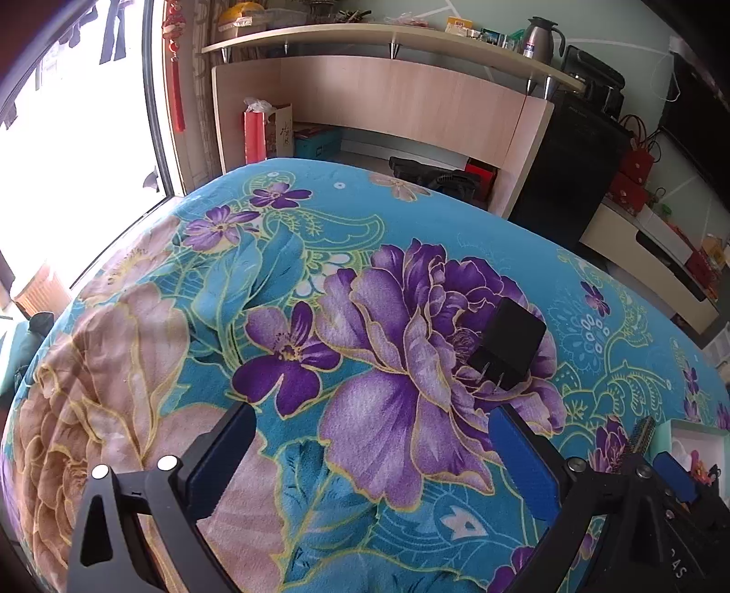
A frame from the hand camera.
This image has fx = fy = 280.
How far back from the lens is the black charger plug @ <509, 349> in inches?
6.3 inches.
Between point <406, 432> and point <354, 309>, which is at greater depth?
Point <354, 309>.
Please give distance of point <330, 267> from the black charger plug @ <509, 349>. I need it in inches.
5.6 inches.
